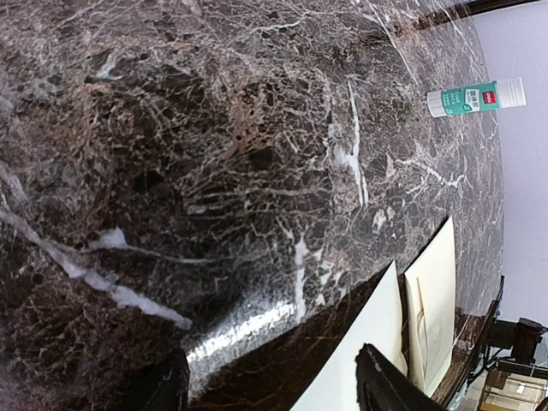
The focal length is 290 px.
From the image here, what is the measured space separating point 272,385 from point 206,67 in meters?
0.140

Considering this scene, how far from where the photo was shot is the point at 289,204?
12.5 cm

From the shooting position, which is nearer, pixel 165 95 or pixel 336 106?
pixel 165 95

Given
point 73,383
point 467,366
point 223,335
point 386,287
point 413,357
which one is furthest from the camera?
point 467,366

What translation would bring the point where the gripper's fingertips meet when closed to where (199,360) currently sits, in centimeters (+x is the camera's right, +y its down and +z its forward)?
(-2.8, 0.4, 0.7)

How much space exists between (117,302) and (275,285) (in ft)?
0.210

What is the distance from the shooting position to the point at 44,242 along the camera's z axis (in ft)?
0.225

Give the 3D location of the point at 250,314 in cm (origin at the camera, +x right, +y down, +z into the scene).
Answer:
(-0.7, 4.4, 11.3)

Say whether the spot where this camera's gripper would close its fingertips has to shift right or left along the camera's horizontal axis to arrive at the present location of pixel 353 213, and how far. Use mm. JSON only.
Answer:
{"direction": "right", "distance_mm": 44}

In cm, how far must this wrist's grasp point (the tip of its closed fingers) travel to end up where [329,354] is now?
6.6

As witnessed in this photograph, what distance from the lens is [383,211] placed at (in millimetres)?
171

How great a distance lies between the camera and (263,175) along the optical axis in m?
0.116

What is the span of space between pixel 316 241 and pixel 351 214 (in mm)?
29

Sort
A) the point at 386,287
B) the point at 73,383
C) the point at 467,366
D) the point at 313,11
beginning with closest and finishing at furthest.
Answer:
the point at 73,383
the point at 313,11
the point at 386,287
the point at 467,366

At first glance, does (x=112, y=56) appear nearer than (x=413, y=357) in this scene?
Yes

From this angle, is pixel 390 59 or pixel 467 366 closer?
pixel 390 59

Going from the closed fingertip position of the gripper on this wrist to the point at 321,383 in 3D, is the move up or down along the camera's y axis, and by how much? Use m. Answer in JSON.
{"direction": "down", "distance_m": 0.043}

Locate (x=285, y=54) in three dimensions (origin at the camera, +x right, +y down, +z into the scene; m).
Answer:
(0.009, -0.070, 0.123)

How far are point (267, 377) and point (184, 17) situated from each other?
0.155 metres

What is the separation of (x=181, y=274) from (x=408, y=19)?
279 mm

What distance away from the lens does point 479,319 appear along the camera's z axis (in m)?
0.416

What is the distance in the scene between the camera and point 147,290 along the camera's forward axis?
0.089 m

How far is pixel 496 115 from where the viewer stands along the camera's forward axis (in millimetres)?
505

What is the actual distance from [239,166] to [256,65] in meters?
0.044

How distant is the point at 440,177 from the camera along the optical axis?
0.778 feet

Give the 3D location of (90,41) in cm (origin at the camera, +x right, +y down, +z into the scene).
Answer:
(-5.7, -5.4, 7.3)

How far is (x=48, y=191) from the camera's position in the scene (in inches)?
2.74
